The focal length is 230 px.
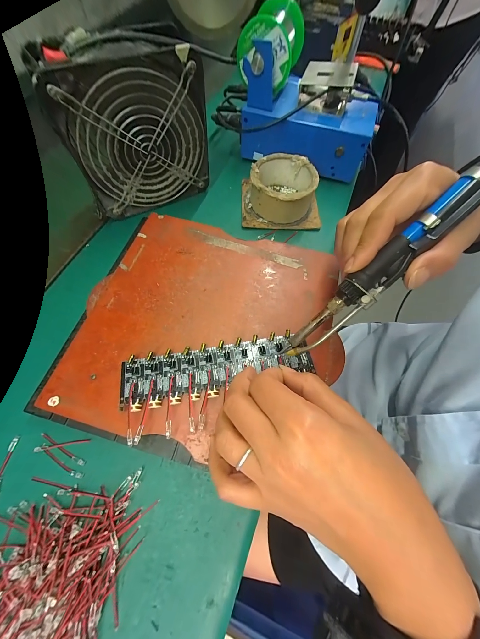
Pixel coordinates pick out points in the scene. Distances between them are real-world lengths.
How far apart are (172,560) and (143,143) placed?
1.293ft

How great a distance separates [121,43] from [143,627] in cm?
46.5

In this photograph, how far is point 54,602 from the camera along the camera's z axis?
0.158 m

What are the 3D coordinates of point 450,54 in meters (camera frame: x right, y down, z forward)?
(0.648, -0.817, 0.710)

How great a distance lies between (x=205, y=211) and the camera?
0.342 metres

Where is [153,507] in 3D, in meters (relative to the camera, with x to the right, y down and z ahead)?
(-0.072, 0.157, 0.193)

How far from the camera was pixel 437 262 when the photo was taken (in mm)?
155

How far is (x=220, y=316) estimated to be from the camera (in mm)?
227

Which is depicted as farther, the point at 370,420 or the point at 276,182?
the point at 276,182

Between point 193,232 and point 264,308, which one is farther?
point 193,232

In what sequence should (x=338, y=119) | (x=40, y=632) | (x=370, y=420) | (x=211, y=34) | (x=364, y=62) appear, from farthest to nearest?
(x=364, y=62)
(x=211, y=34)
(x=338, y=119)
(x=370, y=420)
(x=40, y=632)

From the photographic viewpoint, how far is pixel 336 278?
0.810 feet

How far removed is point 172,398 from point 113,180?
0.258 m

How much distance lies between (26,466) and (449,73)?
1418mm

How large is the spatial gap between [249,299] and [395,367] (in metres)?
0.213

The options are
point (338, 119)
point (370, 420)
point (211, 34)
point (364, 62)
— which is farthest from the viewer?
point (364, 62)

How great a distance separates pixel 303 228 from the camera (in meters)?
0.322

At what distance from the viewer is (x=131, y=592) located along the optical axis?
0.563 ft

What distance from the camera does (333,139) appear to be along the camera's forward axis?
321mm

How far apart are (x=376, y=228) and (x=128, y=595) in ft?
1.061

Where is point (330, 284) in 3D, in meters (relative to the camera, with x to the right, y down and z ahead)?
(0.095, -0.037, 0.244)

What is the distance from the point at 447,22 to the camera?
685mm

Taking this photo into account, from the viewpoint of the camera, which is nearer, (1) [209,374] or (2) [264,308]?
(1) [209,374]
